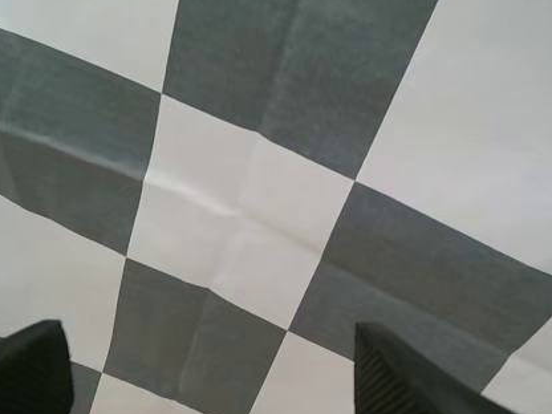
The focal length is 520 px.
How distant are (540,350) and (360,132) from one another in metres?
0.205

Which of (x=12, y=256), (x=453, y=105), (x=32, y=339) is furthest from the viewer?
(x=12, y=256)

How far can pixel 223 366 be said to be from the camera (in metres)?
0.485

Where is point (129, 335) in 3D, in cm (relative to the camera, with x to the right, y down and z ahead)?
(-14.3, 12.5, 50.0)

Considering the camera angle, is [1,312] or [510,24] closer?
[510,24]

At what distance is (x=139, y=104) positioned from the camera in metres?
0.387

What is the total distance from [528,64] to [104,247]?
360mm

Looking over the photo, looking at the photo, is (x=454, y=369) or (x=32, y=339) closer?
(x=32, y=339)

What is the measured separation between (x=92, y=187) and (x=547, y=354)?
1.232 ft

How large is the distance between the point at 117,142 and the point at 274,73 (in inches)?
5.69

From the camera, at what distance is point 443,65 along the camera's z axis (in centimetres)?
31.1

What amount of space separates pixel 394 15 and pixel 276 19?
7.4 cm

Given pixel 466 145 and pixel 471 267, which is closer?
pixel 466 145

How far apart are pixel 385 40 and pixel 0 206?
14.59 inches

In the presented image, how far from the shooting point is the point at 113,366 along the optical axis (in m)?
0.524

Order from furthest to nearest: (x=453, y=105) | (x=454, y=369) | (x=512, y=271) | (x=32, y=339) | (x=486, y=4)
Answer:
(x=454, y=369), (x=512, y=271), (x=453, y=105), (x=486, y=4), (x=32, y=339)

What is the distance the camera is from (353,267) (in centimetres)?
39.3

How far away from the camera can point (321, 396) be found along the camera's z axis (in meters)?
0.459

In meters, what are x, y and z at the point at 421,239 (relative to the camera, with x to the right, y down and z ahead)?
(0.102, 0.023, 0.361)

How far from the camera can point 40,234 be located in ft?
1.540

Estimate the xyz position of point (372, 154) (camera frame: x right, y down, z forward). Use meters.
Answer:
(0.065, -0.035, 0.348)

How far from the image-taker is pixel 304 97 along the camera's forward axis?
34.6 cm

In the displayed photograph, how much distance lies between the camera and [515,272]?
13.68 inches
